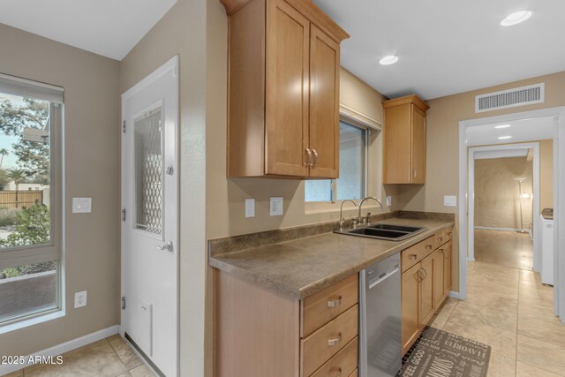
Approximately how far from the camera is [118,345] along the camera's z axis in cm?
214

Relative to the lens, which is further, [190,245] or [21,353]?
[21,353]

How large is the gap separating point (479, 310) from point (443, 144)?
1.93 meters

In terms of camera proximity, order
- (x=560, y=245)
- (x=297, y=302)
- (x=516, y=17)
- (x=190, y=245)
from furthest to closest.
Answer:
(x=560, y=245), (x=516, y=17), (x=190, y=245), (x=297, y=302)

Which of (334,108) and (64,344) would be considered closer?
(334,108)

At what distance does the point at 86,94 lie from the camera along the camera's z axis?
2150 mm

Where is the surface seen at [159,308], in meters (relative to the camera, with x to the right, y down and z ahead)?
(-0.83, 0.81, 1.77)

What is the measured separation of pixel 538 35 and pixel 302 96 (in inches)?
79.1

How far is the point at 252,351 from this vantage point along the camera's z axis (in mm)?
1228

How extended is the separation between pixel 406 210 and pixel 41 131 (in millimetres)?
3945

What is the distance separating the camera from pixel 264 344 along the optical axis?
1.16 m

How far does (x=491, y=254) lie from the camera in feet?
16.9

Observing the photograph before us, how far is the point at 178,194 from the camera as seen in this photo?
1.59 metres

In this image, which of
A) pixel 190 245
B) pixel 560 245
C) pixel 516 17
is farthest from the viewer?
pixel 560 245

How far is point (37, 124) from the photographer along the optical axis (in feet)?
6.61

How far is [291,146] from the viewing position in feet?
4.71

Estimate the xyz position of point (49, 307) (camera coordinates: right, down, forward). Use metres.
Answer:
(-1.86, 0.95, 2.08)

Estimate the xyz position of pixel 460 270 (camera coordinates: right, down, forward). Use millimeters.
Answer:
(2125, 981, 3119)

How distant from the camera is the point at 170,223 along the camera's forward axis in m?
1.65

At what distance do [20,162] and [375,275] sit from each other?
2626 mm

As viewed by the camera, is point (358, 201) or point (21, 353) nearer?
point (21, 353)

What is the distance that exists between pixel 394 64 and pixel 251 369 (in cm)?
264

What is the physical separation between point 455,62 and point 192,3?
229 centimetres
